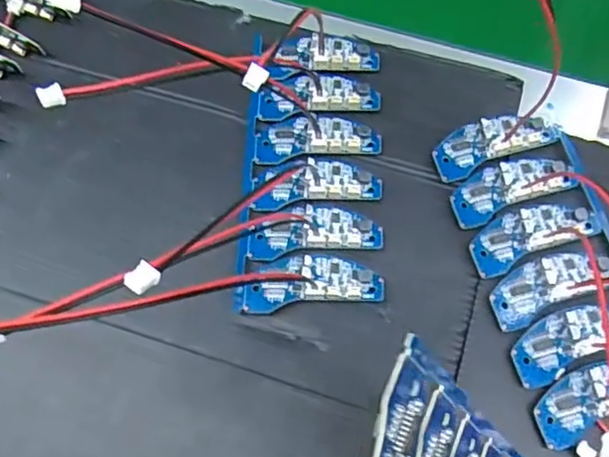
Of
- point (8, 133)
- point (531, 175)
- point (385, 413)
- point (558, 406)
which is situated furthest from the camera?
point (8, 133)

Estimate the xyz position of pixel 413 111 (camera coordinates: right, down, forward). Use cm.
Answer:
(5.9, -6.3, 31.9)

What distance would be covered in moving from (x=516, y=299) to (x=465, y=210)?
0.05m

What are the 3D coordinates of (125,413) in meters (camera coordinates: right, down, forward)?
(-0.079, 0.082, 0.265)

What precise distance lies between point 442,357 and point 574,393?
0.06 m

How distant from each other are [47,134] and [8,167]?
0.03 metres

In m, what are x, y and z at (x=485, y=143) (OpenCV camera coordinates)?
(0.093, -0.043, 0.300)

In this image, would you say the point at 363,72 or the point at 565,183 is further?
the point at 363,72

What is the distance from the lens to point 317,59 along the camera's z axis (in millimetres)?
321

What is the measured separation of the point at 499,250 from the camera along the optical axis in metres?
0.28

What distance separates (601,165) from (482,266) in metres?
0.14

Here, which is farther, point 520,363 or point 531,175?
point 531,175

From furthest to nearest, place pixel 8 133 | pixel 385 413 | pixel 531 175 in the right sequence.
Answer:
pixel 8 133 > pixel 531 175 > pixel 385 413

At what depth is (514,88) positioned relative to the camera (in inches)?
12.85

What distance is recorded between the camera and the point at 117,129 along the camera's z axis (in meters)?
0.32

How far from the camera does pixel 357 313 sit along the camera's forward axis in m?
0.28

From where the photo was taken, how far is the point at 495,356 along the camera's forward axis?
268 millimetres

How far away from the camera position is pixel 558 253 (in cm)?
28.0

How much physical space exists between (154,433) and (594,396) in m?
0.19

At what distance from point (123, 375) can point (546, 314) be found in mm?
194

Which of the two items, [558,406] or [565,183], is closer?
[558,406]

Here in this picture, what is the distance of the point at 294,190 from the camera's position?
299 mm

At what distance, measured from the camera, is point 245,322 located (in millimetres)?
278
